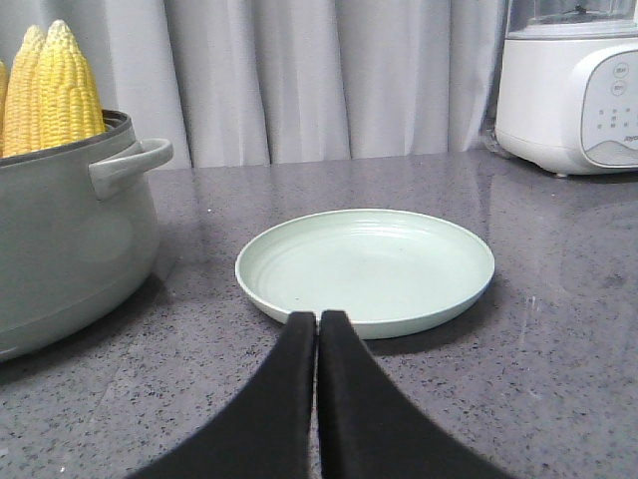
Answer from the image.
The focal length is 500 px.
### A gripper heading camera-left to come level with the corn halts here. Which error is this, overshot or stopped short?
stopped short

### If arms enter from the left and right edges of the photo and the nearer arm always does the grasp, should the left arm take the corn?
yes

